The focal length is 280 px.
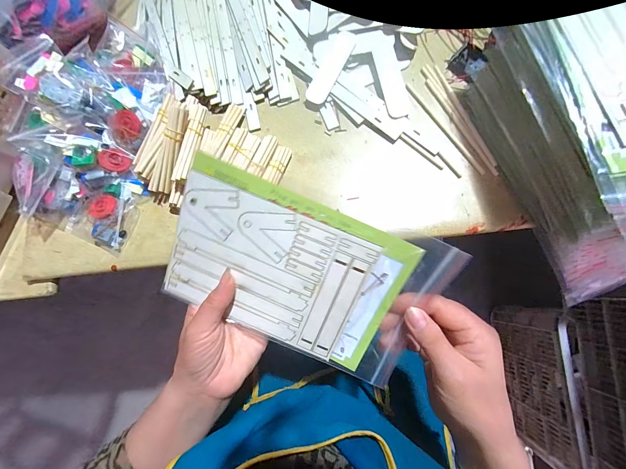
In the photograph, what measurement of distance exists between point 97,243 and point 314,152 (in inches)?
11.76

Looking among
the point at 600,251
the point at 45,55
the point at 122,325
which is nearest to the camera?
the point at 600,251

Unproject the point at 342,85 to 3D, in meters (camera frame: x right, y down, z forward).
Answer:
(0.039, -0.193, 0.366)

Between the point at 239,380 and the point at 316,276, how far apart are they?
13.1cm

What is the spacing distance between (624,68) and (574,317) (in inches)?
24.58

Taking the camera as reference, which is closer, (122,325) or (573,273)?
(573,273)

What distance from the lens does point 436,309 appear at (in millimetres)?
243

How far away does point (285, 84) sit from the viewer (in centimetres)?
37.8

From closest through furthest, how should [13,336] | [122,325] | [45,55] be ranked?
1. [45,55]
2. [13,336]
3. [122,325]

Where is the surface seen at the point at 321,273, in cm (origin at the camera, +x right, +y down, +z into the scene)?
(0.8, 3.5, 25.1)

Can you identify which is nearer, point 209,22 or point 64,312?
point 209,22

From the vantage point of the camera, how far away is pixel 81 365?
1162 millimetres

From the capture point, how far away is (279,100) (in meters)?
0.376

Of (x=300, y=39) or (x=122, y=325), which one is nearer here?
(x=300, y=39)

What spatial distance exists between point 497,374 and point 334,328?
0.440 feet

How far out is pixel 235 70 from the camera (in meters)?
0.389

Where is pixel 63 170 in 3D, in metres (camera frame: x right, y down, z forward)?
(-0.307, -0.079, 0.348)

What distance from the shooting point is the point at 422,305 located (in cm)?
24.8

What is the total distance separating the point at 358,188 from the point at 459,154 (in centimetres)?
12.6

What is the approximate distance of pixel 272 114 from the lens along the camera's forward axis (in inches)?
14.94

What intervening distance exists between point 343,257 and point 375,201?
0.410 feet

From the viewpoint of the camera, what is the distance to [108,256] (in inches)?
13.97

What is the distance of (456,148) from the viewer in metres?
0.340
